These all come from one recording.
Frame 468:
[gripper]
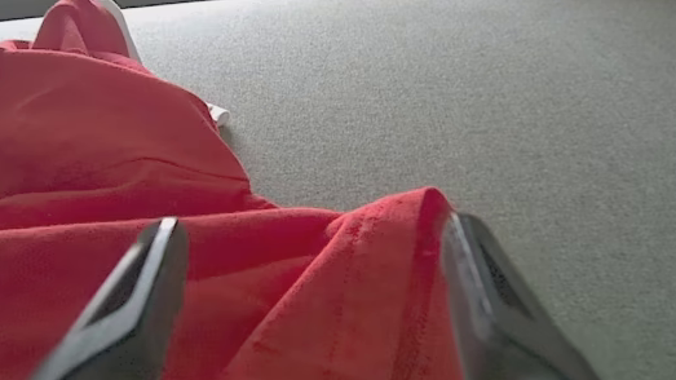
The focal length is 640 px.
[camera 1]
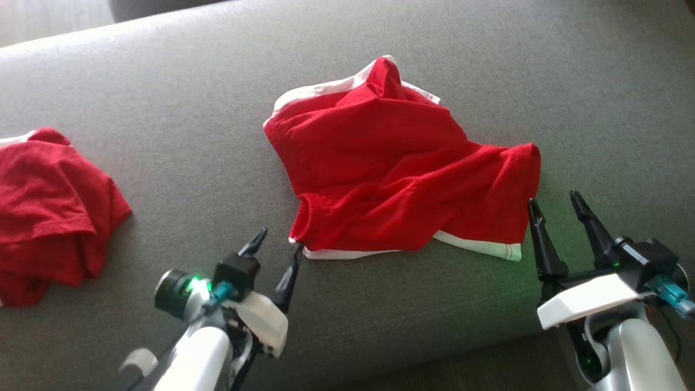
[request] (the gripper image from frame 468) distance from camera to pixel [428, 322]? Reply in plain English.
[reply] Maybe 19.7 cm.
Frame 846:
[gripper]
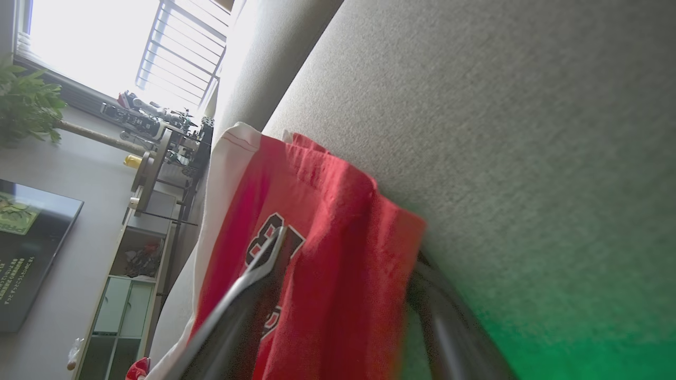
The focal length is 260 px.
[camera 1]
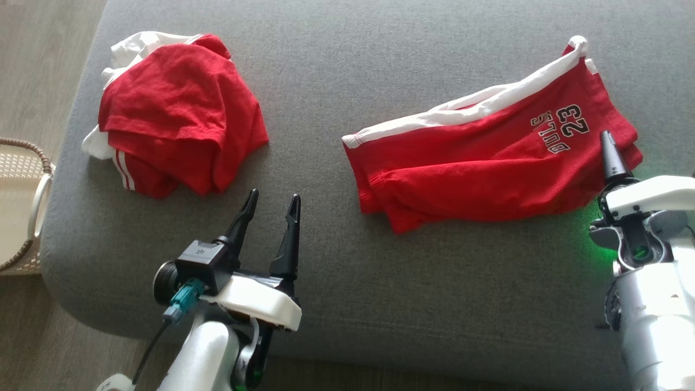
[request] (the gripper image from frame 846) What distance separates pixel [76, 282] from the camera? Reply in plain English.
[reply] Looks like 200.4 cm.
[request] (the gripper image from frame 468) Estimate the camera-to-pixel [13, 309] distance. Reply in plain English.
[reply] The depth is 18.1 cm.
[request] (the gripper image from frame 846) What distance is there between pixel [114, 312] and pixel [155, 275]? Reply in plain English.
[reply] Straight line: 47.7 cm.
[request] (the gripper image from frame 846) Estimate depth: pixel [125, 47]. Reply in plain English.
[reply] I'd say 298.5 cm.
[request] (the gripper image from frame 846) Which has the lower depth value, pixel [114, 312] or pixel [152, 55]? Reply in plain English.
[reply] Closer: pixel [114, 312]
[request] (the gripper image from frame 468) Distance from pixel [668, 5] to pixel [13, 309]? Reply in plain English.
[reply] About 42.3 cm, straight-line.
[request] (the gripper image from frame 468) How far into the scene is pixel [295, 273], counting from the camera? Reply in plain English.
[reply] Its depth is about 20.3 cm.
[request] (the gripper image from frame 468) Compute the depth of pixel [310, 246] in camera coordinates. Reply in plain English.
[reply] It's roughly 21.1 cm from the lens.
